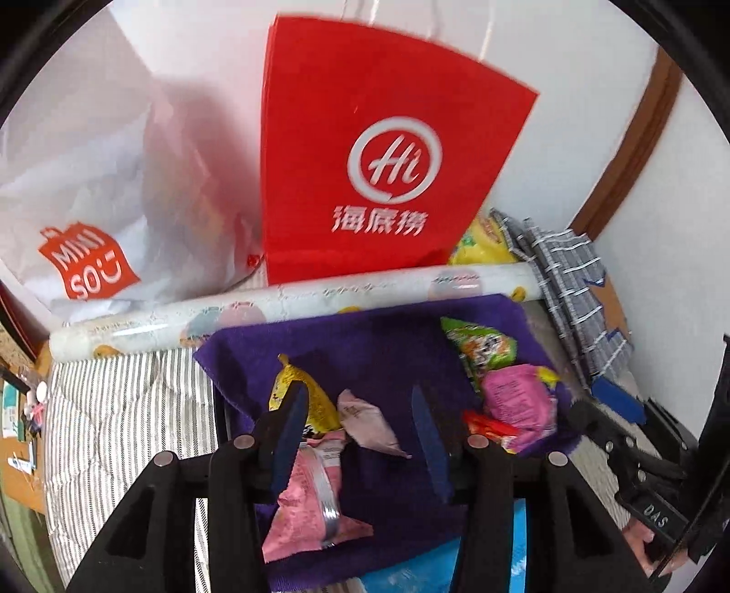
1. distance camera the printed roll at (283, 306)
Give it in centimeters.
approx. 23.5 cm
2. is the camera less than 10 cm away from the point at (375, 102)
no
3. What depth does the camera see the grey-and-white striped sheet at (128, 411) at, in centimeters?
approx. 18.0 cm
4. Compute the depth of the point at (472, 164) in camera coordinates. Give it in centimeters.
approx. 22.2 cm
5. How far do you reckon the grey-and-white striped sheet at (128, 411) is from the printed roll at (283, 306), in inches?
approx. 7.2 in
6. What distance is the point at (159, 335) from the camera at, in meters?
approx. 0.199 m
